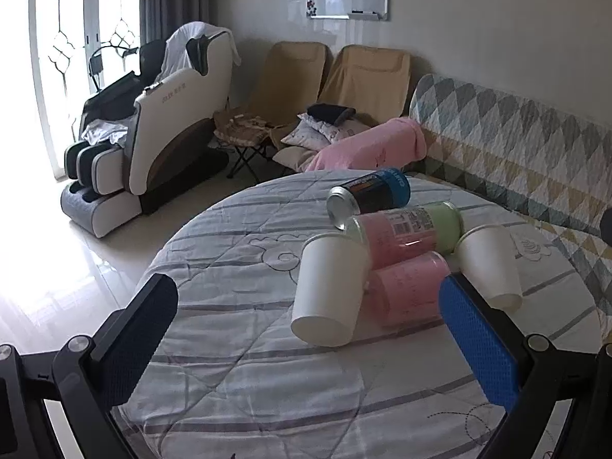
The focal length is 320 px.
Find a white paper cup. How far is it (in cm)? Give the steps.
Location: (334, 269)
Endpoints: (297, 284), (362, 295)
Size in pixels = sqrt((362 - 297)**2 + (295 - 284)**2) = 66 px
True size ~ 5.6 cm
Depth = focal length * true size / size in pixels = 320 * 5.6 / 66 = 27.2 cm
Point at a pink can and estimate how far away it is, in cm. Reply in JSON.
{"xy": [402, 292], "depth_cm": 24.5}
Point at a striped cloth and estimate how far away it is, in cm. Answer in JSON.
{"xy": [260, 420], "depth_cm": 18.1}
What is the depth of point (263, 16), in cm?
206.2
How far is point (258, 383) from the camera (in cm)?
21.0
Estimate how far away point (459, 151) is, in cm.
123.0
